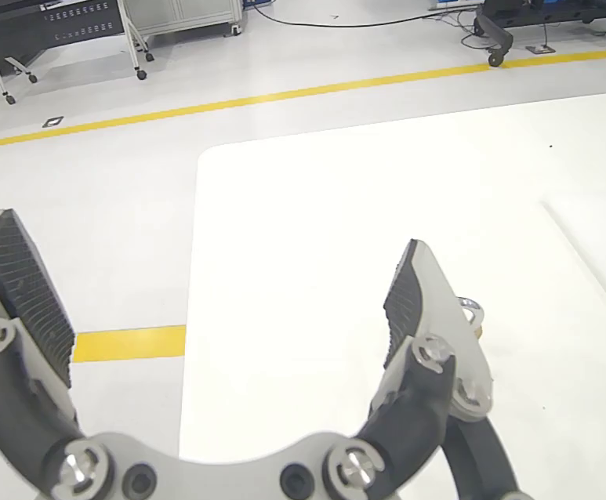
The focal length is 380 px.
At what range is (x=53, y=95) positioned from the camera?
2.12 metres

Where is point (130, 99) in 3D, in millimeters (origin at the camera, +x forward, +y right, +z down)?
(2013, -999, -888)

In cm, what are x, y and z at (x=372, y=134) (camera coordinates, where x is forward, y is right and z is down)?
(49.4, 8.8, -14.7)

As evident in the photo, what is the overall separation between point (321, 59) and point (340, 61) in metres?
0.11

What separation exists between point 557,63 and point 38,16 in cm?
292.4

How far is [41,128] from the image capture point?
1863 millimetres

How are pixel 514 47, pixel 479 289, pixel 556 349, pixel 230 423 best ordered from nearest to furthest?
1. pixel 230 423
2. pixel 556 349
3. pixel 479 289
4. pixel 514 47

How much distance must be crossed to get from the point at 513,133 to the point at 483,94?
5.035ft

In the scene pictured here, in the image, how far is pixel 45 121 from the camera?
6.249 ft

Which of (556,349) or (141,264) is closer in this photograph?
(556,349)

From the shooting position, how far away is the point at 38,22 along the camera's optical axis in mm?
1990

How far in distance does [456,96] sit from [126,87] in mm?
1821

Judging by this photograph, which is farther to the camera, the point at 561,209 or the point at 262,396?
the point at 561,209

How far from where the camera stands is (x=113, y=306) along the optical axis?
3.673 ft

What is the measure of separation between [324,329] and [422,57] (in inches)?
85.80

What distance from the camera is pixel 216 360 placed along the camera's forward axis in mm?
306

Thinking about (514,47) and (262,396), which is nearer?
(262,396)

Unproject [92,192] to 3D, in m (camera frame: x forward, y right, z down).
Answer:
(1.477, -0.903, -0.245)

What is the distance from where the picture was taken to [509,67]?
1950 mm

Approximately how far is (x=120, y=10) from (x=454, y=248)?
2530 millimetres

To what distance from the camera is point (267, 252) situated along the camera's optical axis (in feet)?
1.23

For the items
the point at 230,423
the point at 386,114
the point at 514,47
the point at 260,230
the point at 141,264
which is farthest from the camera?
the point at 514,47

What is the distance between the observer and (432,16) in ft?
8.04
